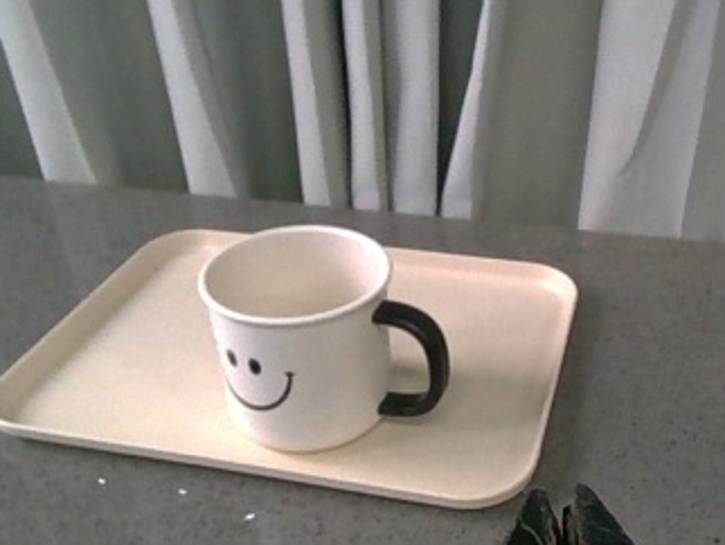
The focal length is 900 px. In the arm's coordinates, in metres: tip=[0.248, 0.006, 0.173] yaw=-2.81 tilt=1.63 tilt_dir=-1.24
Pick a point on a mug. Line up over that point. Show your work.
Mug: pixel (293, 296)
Spot straight below the gripper: below the picture
Error right in the picture ≈ -0.119 m
Error up in the picture ≈ 0.367 m
Picture right, in the arm's axes = (cos(yaw), sin(yaw)) = (cos(-2.81), sin(-2.81)) = (-0.946, -0.326)
Picture up, in the arm's axes = (-sin(yaw), cos(yaw)) = (0.326, -0.946)
Move = error right × picture right + error up × picture up = -0.119 × (-0.946, -0.326) + 0.367 × (0.326, -0.946) = (0.232, -0.308) m
Target = tip + move = (0.248, 0.006) + (0.232, -0.308) = (0.480, -0.302) m
Distance to move = √(0.232² + (-0.308)²) = 0.386 m
Lined up already (within 0.02 m)? 0.386 ≥ 0.02, so no
